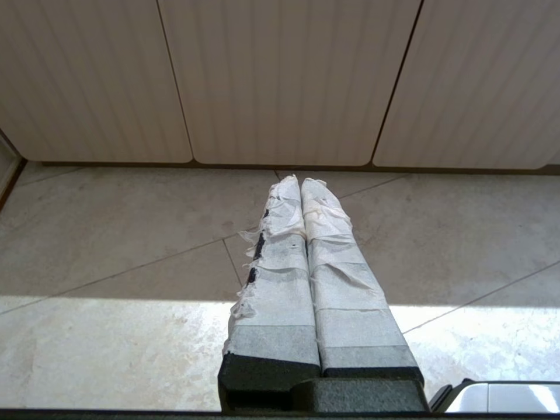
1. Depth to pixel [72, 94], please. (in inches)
29.9
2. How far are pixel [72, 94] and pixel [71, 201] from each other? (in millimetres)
280
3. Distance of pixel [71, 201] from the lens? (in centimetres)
91.6
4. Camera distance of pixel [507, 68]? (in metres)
0.713
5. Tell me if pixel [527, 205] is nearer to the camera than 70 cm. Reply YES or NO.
NO.
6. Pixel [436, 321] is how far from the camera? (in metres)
0.764
